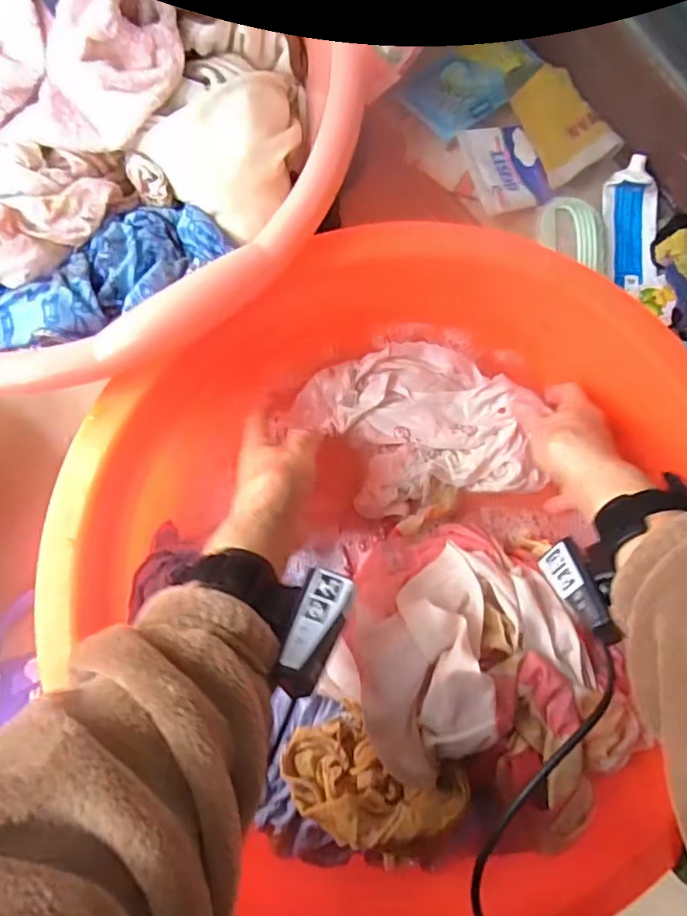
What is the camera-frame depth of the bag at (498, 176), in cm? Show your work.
Opposite edges: (489, 127), (519, 211)
Physical span across the view: about 8.0 cm
Span in the image = sqrt((519 - 489)^2 + (211 - 127)^2) = 89 px
Focal length: about 570 px
Distance from the camera = focal length * physical span / span in the image = 570 * 8.0 / 89 = 51.2 cm
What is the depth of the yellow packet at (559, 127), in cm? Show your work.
Opposite edges: (527, 79), (589, 167)
Physical span across the view: about 9.6 cm
Span in the image = sqrt((589 - 527)^2 + (167 - 79)^2) = 108 px
Distance from the camera = focal length * physical span / span in the image = 570 * 9.6 / 108 = 50.7 cm
